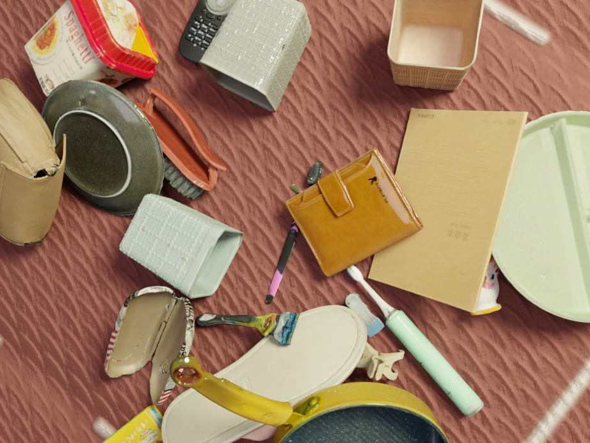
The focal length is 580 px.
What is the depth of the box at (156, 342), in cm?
69.1
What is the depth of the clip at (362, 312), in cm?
70.0
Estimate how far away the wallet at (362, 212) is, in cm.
67.4
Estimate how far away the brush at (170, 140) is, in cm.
72.5
